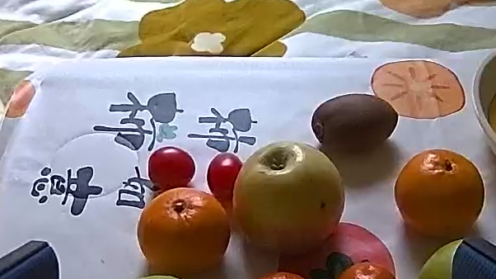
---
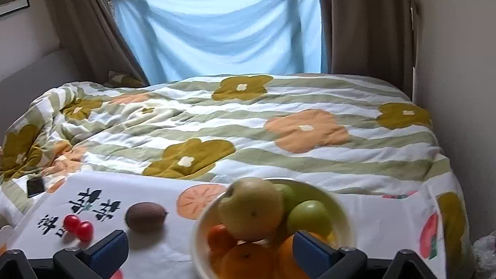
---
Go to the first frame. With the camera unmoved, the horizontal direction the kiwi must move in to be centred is left.
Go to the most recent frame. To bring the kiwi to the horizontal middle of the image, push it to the right.
